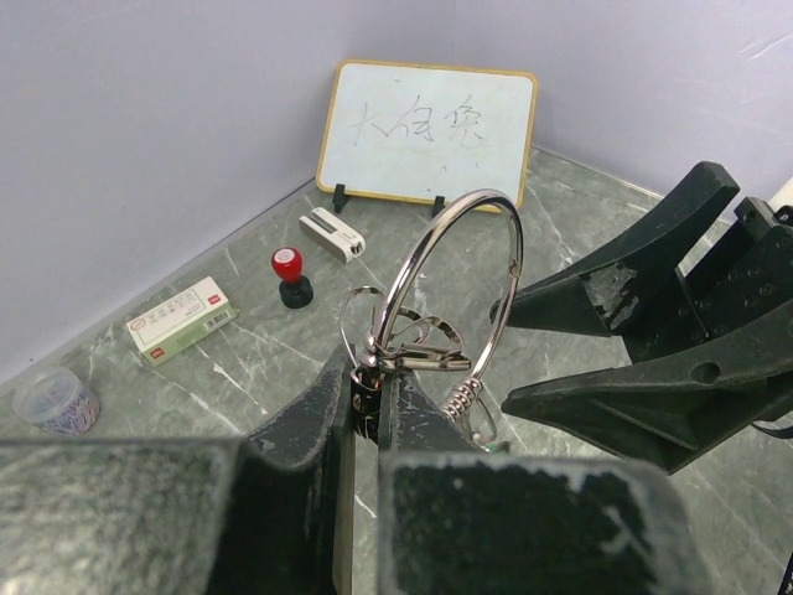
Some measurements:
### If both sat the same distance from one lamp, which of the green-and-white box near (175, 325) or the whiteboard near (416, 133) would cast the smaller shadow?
the green-and-white box

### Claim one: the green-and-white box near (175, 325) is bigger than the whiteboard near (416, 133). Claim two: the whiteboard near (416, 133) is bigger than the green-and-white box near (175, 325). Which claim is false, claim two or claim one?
claim one

